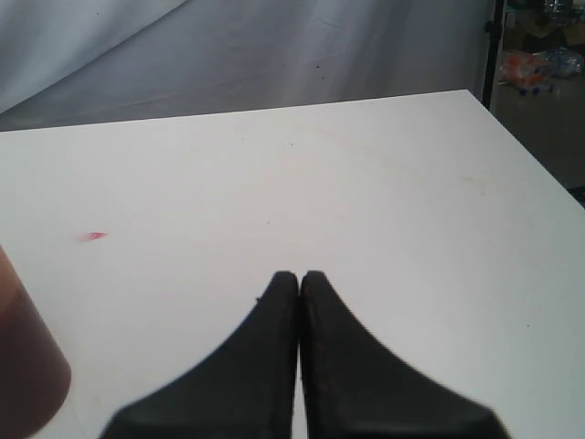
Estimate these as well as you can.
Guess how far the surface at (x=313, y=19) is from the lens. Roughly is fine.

About 1097 mm

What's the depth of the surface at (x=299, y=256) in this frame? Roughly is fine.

About 408 mm

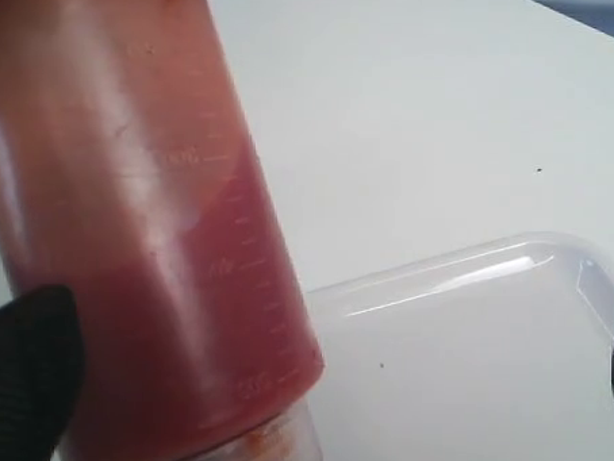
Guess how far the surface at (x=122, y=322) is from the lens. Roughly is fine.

About 141 mm

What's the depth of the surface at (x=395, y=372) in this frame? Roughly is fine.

About 274 mm

